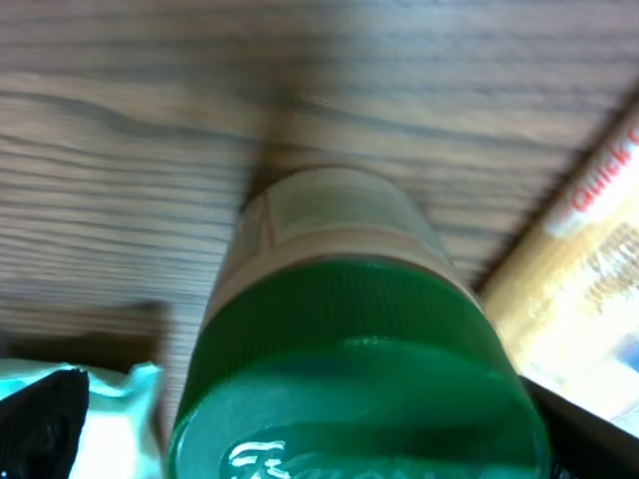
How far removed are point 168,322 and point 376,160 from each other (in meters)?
0.10

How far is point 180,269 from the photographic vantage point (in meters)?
0.15

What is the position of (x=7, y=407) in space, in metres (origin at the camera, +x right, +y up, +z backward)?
(-0.053, -0.029, -0.069)

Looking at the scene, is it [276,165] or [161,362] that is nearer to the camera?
[276,165]

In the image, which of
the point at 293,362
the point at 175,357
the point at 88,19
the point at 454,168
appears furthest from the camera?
the point at 175,357

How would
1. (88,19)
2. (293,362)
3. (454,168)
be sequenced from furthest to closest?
(454,168), (88,19), (293,362)

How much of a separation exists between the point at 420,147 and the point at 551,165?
0.04m

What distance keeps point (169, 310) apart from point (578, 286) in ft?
0.45

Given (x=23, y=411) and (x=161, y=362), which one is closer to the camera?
(x=23, y=411)

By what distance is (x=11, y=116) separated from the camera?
4.95 inches

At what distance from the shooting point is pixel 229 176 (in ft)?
0.45

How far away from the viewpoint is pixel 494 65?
12.6 cm

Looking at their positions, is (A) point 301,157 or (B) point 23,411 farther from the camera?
(A) point 301,157

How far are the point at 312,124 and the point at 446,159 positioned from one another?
0.04 meters

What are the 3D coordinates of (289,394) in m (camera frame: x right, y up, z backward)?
(-0.005, -0.024, -0.066)

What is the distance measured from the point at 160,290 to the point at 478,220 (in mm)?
114

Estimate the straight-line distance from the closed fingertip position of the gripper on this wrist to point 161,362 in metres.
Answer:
0.10

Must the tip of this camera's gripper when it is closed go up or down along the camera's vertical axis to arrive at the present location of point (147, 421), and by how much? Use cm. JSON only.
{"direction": "down", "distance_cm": 3.3}

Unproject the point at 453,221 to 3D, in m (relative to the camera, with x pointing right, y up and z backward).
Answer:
(0.044, 0.006, -0.147)

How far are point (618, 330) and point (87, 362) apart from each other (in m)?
0.19

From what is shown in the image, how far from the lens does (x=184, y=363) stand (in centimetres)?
17.1

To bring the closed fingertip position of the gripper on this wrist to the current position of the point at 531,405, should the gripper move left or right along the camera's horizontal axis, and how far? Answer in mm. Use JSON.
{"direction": "right", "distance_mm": 41}

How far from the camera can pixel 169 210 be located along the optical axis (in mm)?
141

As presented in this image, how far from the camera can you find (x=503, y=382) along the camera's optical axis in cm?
6.8

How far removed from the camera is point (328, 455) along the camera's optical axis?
0.07 m

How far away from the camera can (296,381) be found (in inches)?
2.58

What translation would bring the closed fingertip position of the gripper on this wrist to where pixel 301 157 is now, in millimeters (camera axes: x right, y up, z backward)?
(1, 60, -41)
